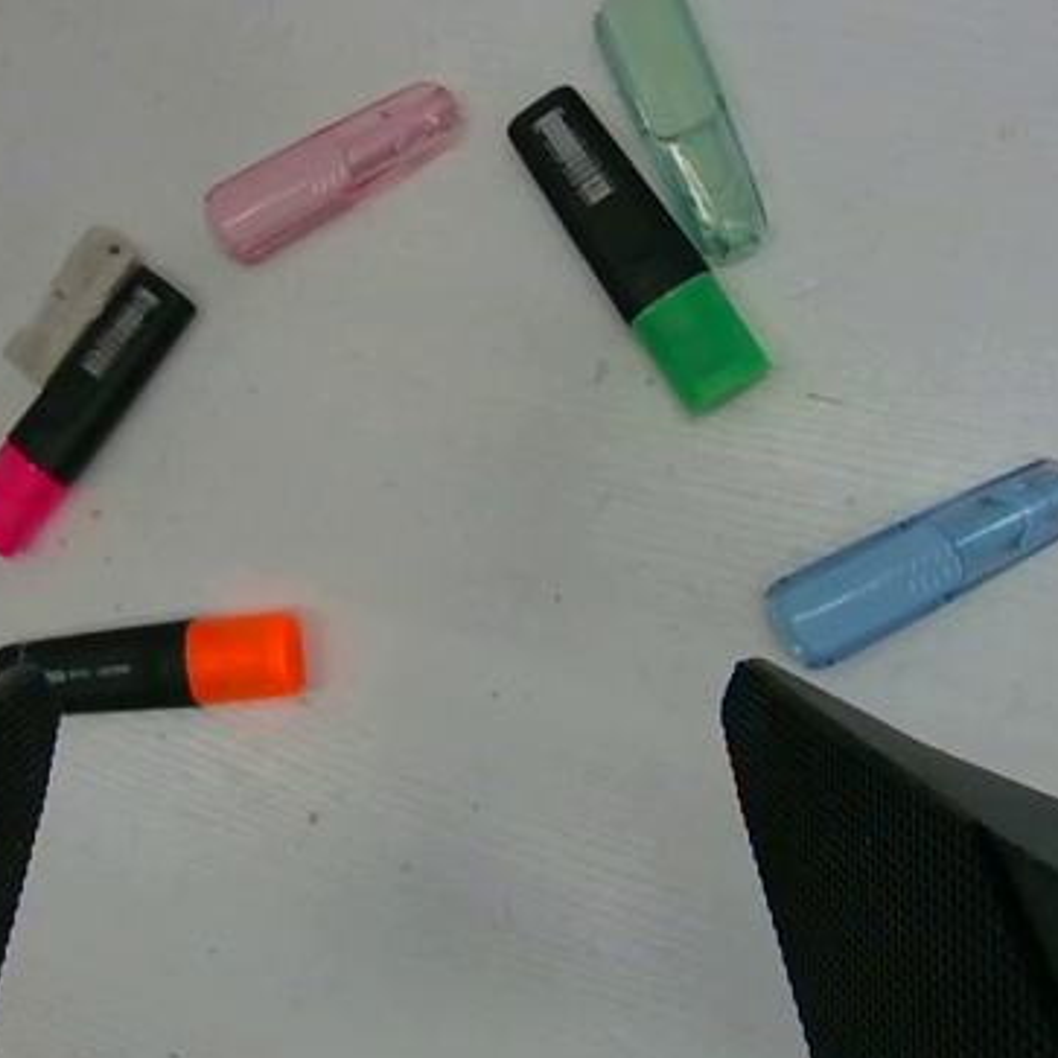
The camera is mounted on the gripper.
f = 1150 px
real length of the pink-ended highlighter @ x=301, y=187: 8 centimeters
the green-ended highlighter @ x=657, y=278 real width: 3 centimeters
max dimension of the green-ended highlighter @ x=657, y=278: 10 centimeters
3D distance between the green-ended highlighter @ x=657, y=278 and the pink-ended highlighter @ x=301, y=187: 11 centimeters
